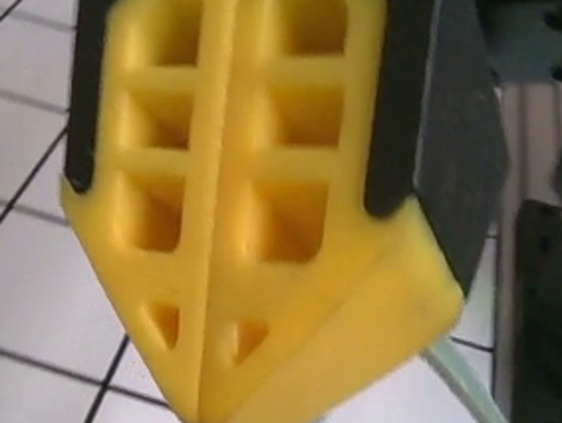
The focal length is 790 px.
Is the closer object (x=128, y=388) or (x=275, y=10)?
(x=275, y=10)

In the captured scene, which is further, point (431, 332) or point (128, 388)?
point (128, 388)

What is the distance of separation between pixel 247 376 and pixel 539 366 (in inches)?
15.22

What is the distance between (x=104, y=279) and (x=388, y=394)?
1.117 feet

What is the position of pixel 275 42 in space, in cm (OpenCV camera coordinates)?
(-0.1, -2.1, 9.9)

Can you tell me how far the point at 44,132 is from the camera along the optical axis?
52.5cm

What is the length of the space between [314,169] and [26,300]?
360 mm

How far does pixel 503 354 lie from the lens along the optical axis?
0.458 meters

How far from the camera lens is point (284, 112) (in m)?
0.099

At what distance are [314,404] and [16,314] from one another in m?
0.344

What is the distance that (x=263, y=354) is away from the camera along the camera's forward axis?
0.094 m

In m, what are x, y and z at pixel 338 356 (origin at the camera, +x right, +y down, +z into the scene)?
(0.007, 0.018, 0.097)

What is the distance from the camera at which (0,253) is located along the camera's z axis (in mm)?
440

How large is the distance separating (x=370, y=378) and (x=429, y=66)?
4.2 cm

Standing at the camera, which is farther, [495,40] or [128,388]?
[128,388]

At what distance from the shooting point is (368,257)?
0.090m

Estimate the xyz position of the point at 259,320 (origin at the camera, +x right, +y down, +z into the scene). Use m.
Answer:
(-0.003, 0.013, 0.095)

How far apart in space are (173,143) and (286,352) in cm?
3.5

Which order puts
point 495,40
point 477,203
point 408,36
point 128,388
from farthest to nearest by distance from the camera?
1. point 128,388
2. point 495,40
3. point 477,203
4. point 408,36

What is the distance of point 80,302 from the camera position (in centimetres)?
42.6

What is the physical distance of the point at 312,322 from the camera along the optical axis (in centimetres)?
9.2

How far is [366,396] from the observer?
0.418 meters

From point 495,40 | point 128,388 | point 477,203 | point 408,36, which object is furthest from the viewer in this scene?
point 128,388
